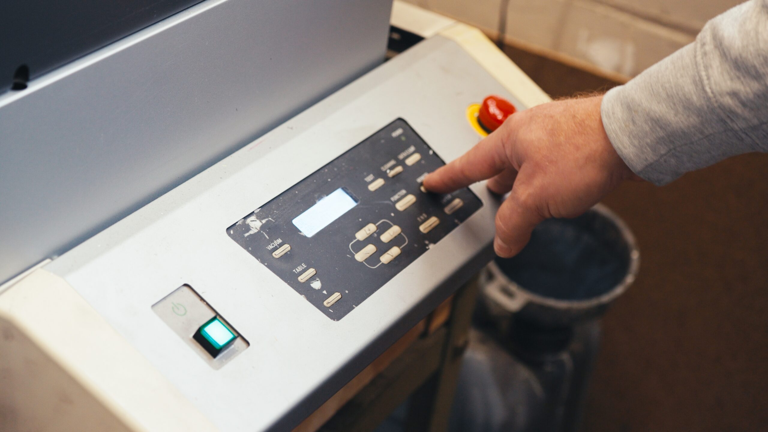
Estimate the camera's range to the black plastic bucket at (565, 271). 1202 millimetres
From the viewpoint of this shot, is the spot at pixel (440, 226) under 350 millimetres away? No
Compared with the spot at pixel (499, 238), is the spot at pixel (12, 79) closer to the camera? Yes
